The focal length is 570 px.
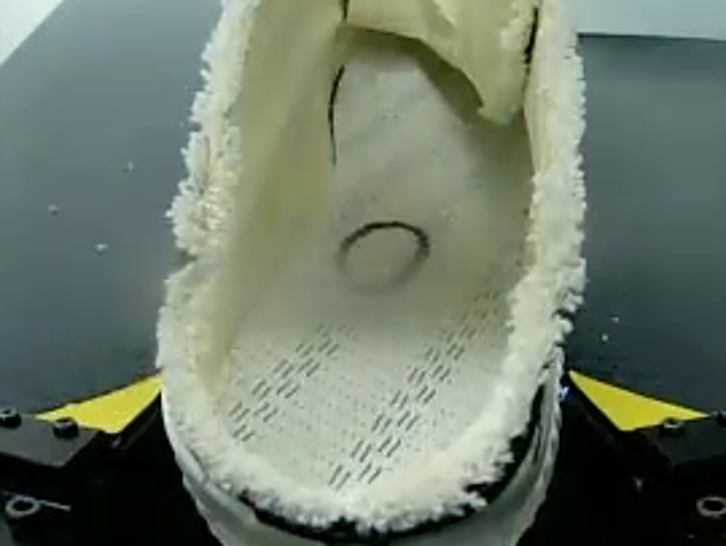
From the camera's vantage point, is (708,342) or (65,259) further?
(65,259)

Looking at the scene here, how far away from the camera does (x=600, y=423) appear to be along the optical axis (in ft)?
0.312

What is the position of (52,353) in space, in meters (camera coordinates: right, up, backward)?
(-0.083, -0.024, -0.136)

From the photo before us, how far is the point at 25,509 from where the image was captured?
68 millimetres

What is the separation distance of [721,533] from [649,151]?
0.655ft

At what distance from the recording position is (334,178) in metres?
0.178

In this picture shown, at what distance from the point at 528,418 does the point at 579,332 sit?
0.080 m

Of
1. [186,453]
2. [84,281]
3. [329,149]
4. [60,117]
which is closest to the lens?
[186,453]

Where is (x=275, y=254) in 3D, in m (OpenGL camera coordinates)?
(-0.022, 0.005, -0.144)

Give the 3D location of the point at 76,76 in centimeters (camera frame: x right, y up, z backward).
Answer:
(-16.7, 10.8, -28.4)

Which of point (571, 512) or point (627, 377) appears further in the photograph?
point (627, 377)

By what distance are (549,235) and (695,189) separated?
15.8 cm

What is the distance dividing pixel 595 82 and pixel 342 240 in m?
0.209

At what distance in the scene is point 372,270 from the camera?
14.6 cm

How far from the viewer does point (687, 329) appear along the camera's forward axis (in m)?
0.146

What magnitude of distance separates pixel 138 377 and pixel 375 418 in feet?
0.205

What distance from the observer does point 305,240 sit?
0.154 m

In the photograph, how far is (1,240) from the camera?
6.70 inches

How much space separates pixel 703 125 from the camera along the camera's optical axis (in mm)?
248

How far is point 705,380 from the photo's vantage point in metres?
0.131

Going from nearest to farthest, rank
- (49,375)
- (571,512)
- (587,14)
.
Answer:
1. (571,512)
2. (49,375)
3. (587,14)

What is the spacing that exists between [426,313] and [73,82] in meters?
0.254

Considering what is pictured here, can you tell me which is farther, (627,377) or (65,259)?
(65,259)
